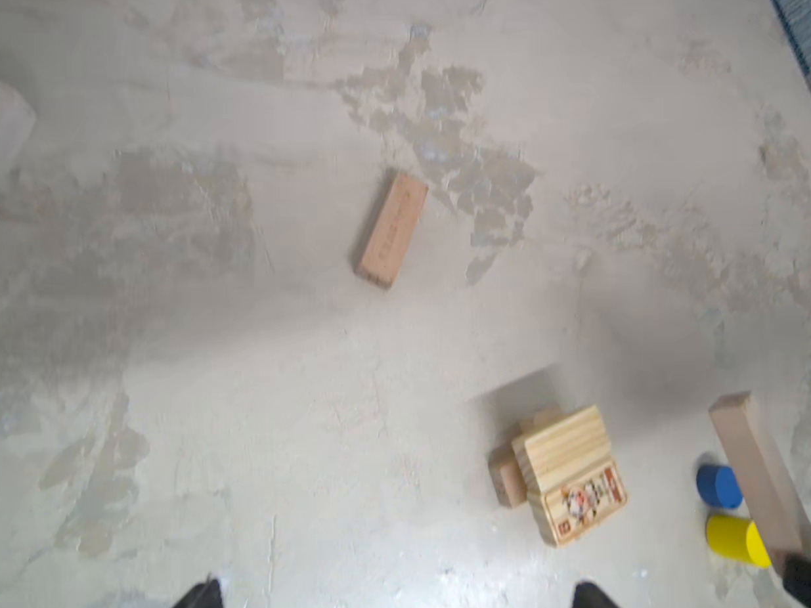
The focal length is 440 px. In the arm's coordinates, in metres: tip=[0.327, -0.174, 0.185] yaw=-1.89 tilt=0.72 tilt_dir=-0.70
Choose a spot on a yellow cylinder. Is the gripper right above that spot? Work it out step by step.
Yellow cylinder: at (735, 541)
Going straight down, the gripper lands at: (299, 464)
Gap right in the picture ≈ 0.310 m
Gap up in the picture ≈ -0.063 m
Picture right, in the arm's axes = (cos(yaw), sin(yaw)) = (cos(-1.89), sin(-1.89)) = (-0.314, -0.949)
Picture up, in the arm's axes = (-sin(yaw), cos(yaw)) = (0.949, -0.314)
Move = gap right * picture right + gap up * picture up = 0.310 * (-0.314, -0.949) + (-0.063) * (0.949, -0.314) = (-0.157, -0.274) m
Target = tip + move = (0.327, -0.174) + (-0.157, -0.274) = (0.170, -0.448) m
Distance to move = sqrt((-0.157)^2 + (-0.274)^2) = 0.316 m
Lined up (within 0.02 m)? 0.316 >= 0.02, so no
